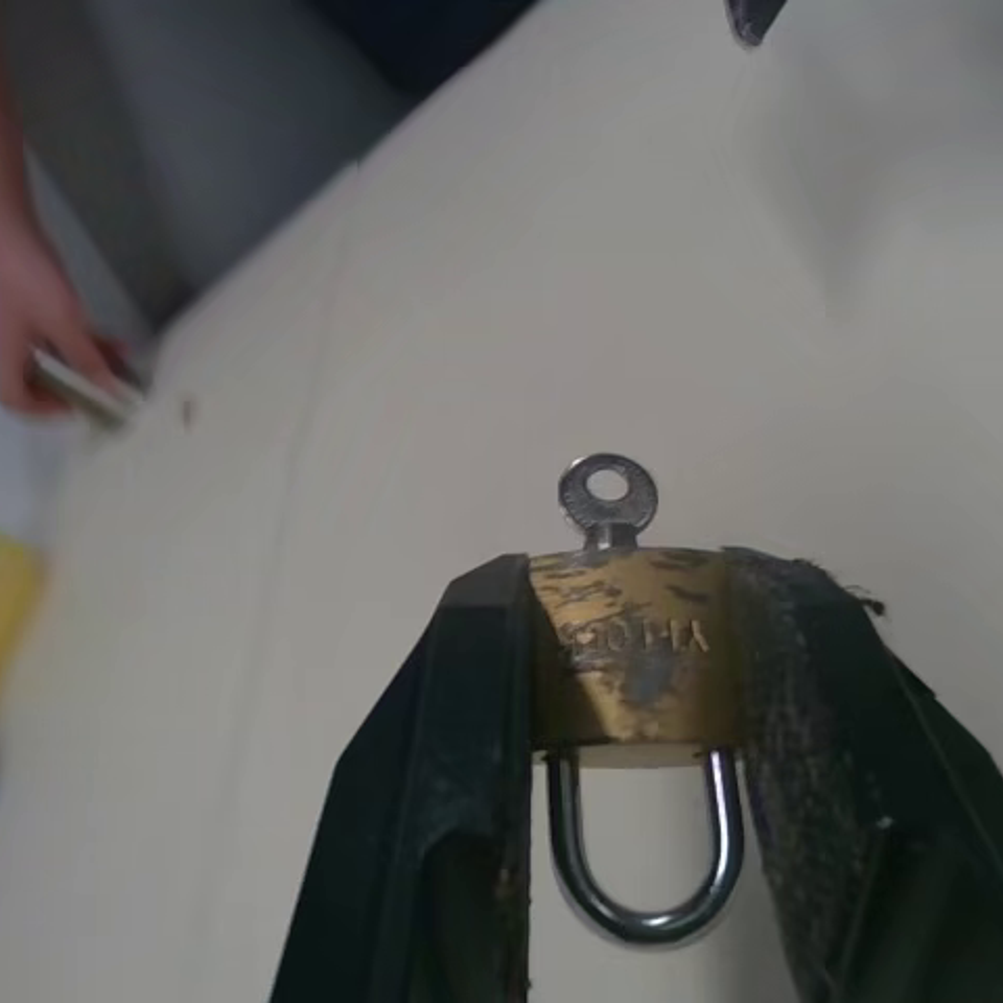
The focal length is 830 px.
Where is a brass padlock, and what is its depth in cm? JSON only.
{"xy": [638, 673], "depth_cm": 8.5}
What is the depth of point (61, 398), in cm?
53.7
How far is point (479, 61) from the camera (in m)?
0.48
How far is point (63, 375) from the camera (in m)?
0.53
